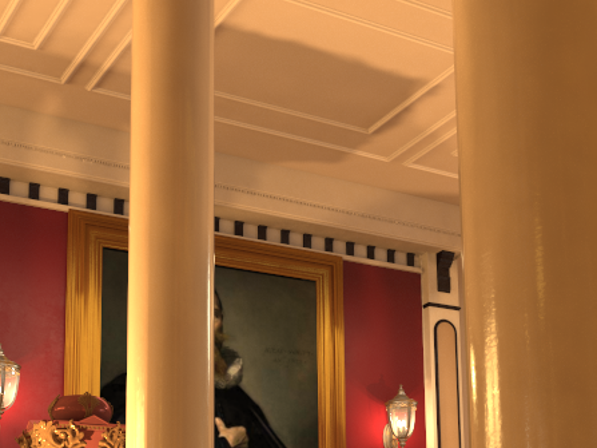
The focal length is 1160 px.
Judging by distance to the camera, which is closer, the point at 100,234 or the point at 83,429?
the point at 83,429

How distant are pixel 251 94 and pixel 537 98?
7825 millimetres

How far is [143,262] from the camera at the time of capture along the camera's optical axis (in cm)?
512

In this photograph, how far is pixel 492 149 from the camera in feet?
6.50

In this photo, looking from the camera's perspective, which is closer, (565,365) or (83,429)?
(565,365)

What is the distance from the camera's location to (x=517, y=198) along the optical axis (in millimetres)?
1918

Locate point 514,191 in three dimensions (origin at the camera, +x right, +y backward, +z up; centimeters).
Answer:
(35, -192, 6)

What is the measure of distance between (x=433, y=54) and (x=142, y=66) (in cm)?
399

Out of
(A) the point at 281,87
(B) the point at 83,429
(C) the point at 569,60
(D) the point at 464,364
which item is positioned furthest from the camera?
(D) the point at 464,364

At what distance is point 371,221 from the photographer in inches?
444

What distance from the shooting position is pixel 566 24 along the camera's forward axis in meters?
1.99

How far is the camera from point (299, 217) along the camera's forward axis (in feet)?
35.9

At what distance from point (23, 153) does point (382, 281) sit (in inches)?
137

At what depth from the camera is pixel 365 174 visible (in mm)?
11122

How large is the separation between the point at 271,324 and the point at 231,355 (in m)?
0.51

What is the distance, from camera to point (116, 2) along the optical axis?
28.0 feet

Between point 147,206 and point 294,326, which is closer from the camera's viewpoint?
point 147,206

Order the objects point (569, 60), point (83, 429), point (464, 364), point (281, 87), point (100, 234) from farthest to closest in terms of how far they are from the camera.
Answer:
point (464, 364) > point (100, 234) > point (281, 87) > point (83, 429) > point (569, 60)

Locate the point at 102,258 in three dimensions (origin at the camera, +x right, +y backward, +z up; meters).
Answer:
(-1.60, -10.32, -0.32)

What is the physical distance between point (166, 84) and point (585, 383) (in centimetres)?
383

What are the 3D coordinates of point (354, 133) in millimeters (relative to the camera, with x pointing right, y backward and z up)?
(481, -10313, 763)

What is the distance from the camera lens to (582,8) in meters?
2.00

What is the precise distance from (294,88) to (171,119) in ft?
14.3
